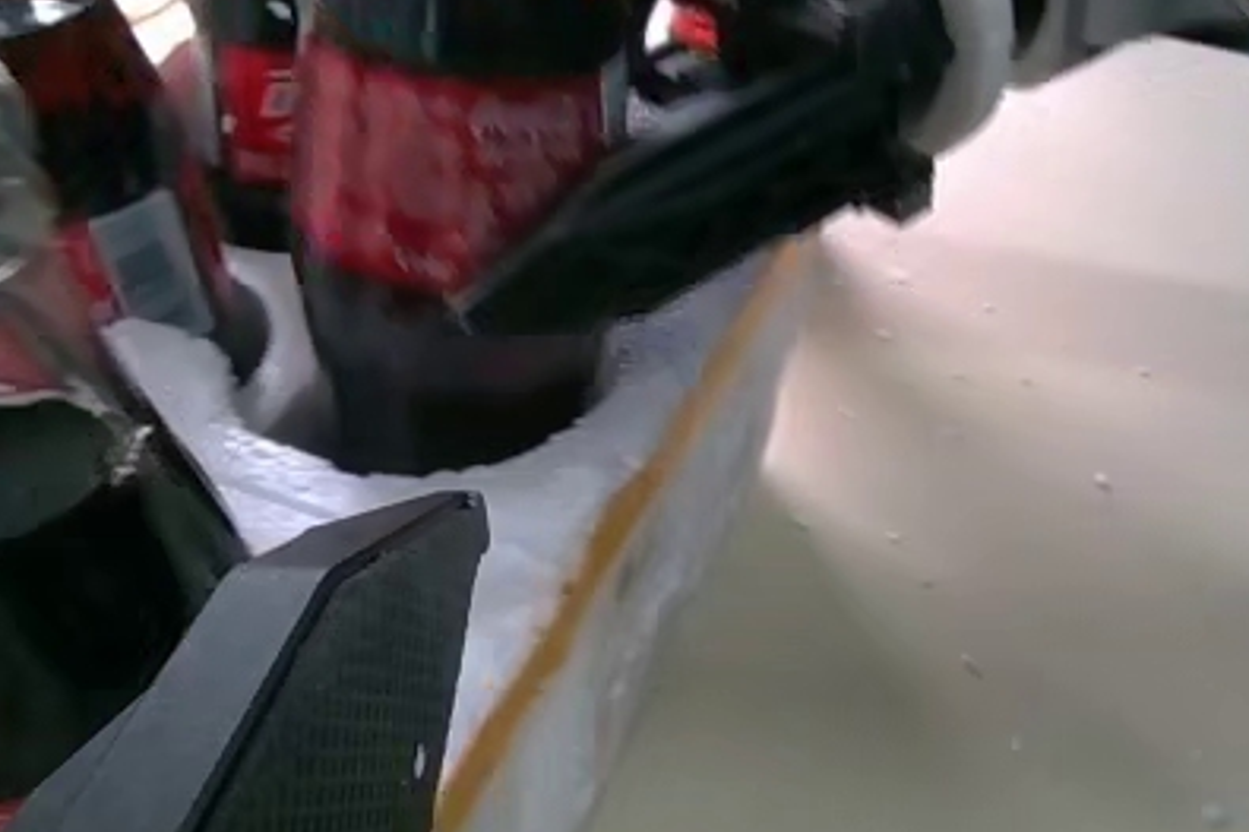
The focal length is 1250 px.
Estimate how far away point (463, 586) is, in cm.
9.9
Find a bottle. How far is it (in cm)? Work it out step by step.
Location: (463, 96)
Endpoints: (298, 69), (621, 80)
Size in pixels = √((621 − 298)² + (80 − 69)²) = 323 px
True size ≈ 4.7 cm
Distance from the camera = focal length × true size / size in pixels = 1250 × 4.7 / 323 = 18.2 cm
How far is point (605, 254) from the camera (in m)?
0.189
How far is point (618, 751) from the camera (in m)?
0.264
